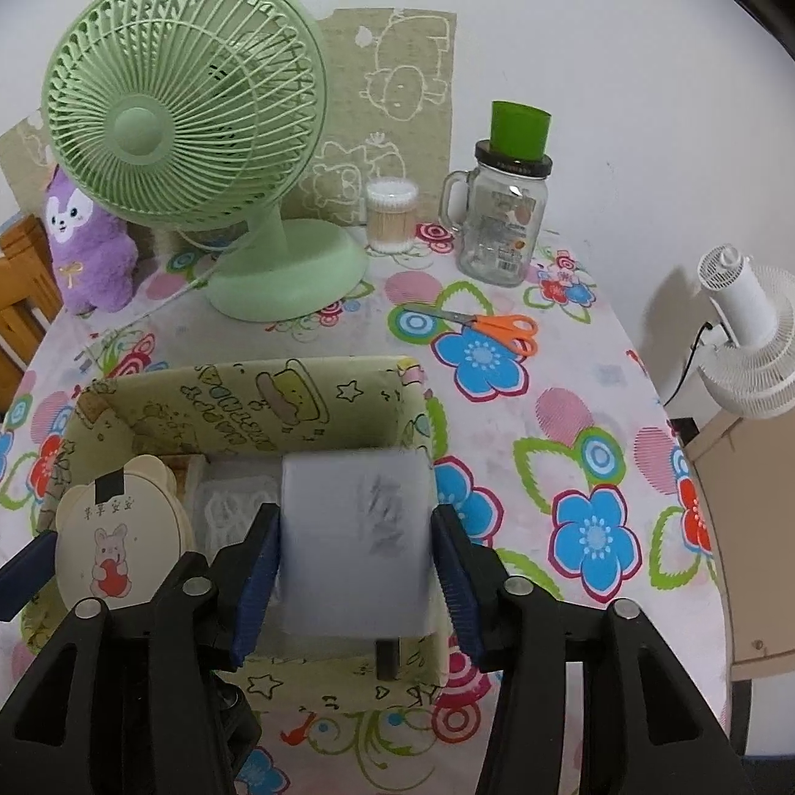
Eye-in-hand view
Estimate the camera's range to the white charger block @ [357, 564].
96 mm
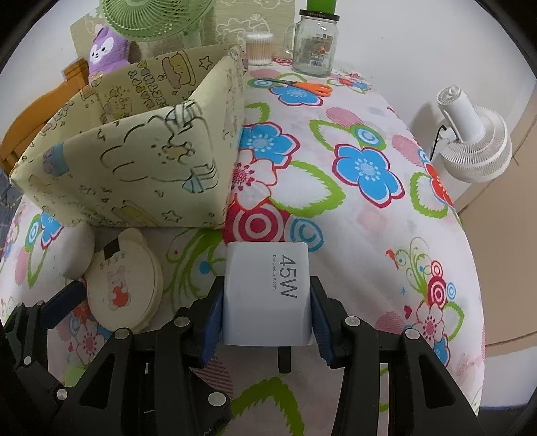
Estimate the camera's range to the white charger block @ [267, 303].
97 mm
